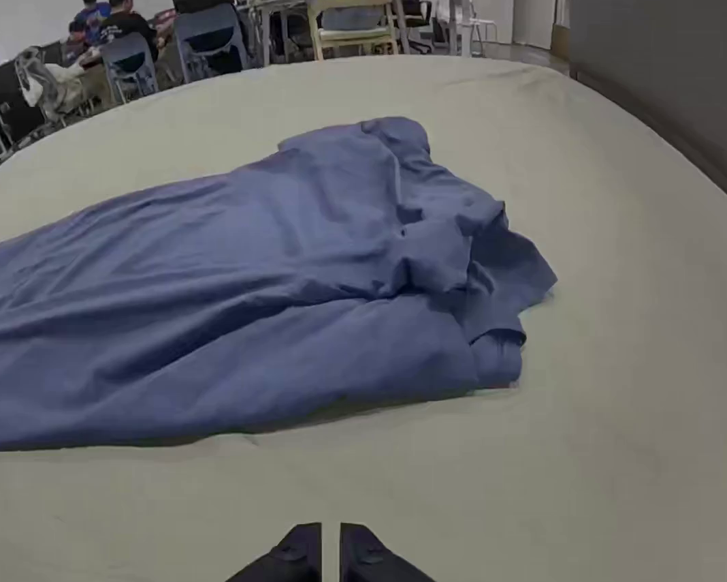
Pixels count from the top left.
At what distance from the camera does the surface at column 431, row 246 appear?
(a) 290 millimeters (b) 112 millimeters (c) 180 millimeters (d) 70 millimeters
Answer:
(a)
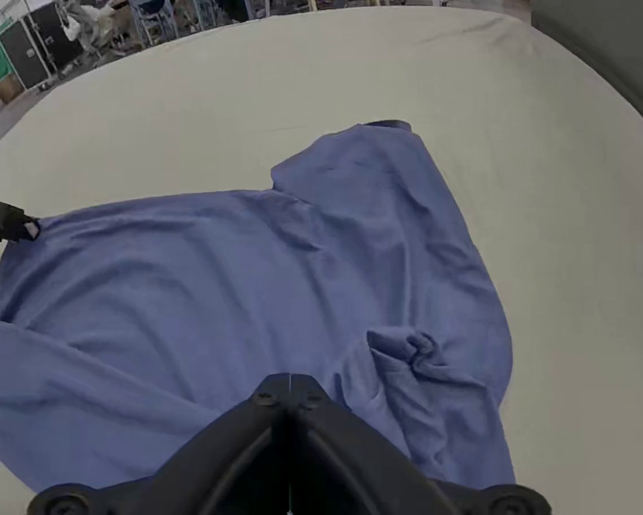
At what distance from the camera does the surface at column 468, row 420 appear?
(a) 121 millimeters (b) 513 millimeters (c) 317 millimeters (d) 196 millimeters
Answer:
(d)
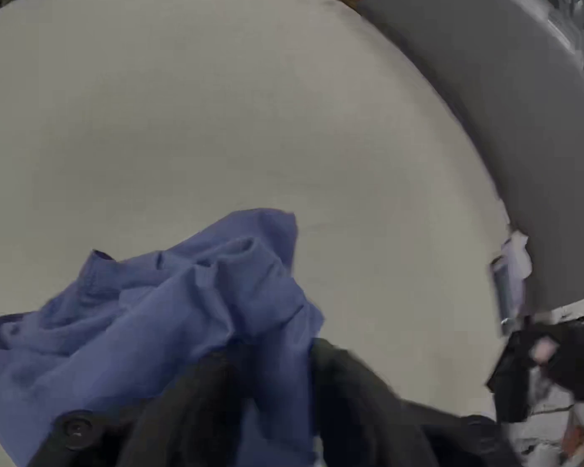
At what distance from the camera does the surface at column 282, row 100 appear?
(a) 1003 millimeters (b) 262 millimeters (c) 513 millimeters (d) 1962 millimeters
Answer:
(b)
